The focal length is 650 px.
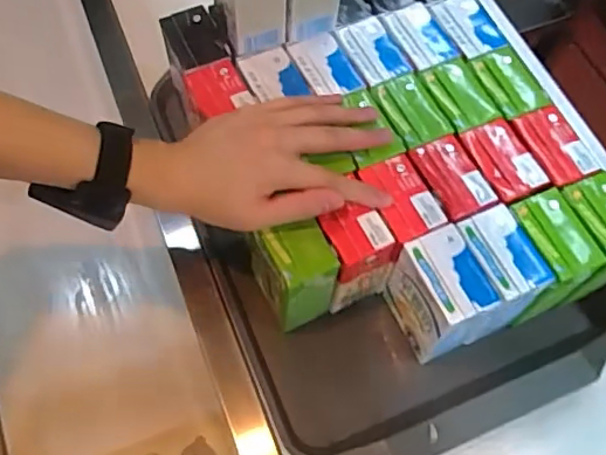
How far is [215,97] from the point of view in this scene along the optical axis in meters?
0.492

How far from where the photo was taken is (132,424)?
591 mm

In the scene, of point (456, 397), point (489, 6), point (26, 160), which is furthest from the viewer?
point (489, 6)

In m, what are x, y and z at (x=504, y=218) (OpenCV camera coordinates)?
(0.141, -0.007, 0.460)

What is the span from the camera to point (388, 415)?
0.496 metres

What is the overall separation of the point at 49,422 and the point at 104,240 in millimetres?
178

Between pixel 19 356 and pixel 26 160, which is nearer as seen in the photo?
pixel 26 160

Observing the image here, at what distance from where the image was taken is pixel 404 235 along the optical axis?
45.3 centimetres

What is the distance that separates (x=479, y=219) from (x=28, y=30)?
3.347 ft

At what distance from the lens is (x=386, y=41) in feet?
1.707

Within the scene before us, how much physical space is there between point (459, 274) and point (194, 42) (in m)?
0.267

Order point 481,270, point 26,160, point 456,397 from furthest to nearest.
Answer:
1. point 456,397
2. point 481,270
3. point 26,160

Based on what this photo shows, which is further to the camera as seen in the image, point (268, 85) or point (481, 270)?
point (268, 85)

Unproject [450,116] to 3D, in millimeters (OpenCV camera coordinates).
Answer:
(112, -84, 492)

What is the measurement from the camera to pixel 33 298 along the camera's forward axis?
634mm

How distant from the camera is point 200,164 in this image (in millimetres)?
429

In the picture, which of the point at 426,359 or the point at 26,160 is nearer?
the point at 26,160

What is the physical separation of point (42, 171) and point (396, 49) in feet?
0.937

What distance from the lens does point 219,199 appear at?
1.402ft

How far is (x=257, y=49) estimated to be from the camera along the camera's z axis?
1.645ft

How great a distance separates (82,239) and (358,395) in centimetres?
33.2

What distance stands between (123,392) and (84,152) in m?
0.276

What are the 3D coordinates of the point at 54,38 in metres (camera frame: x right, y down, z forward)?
(-0.463, -0.353, 1.185)
